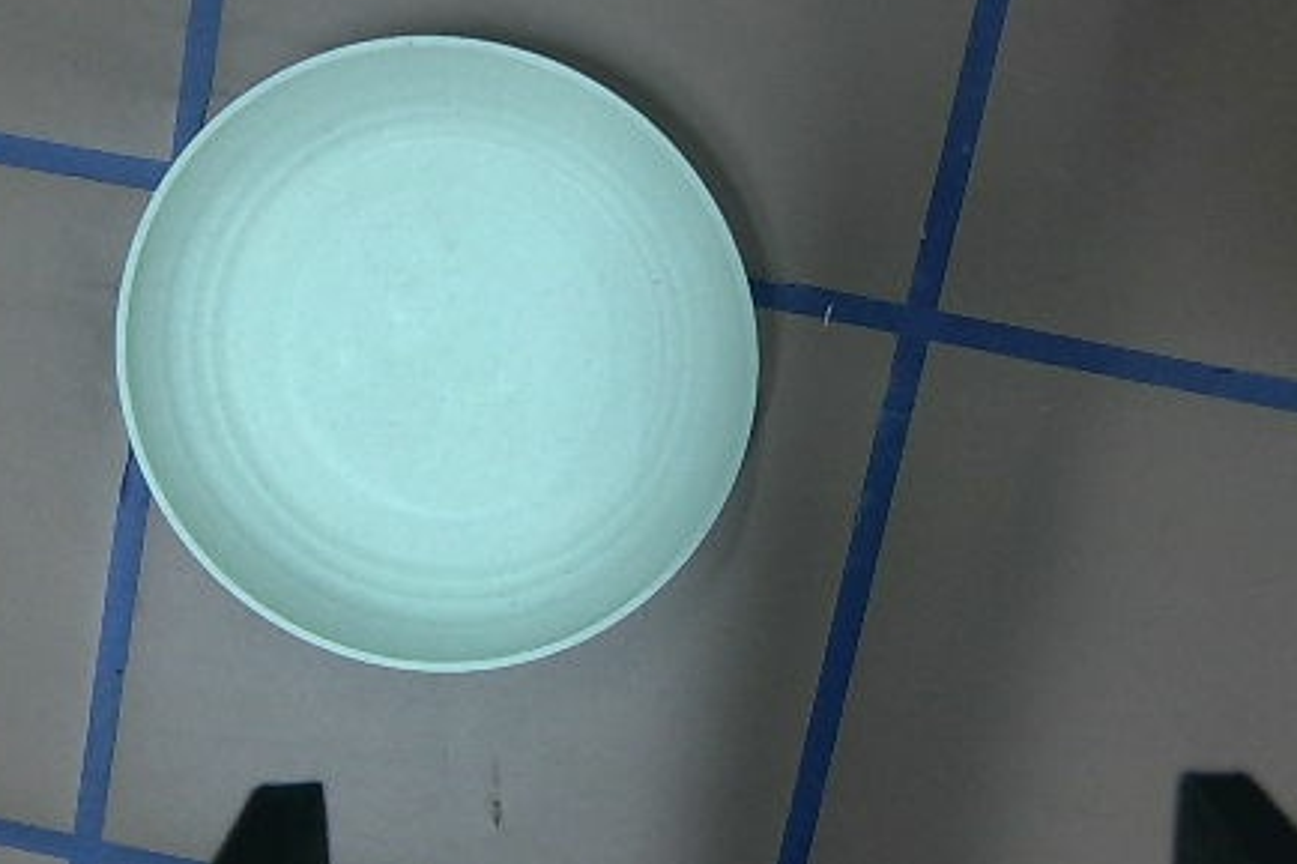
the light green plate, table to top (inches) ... 1.0
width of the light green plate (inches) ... 7.9
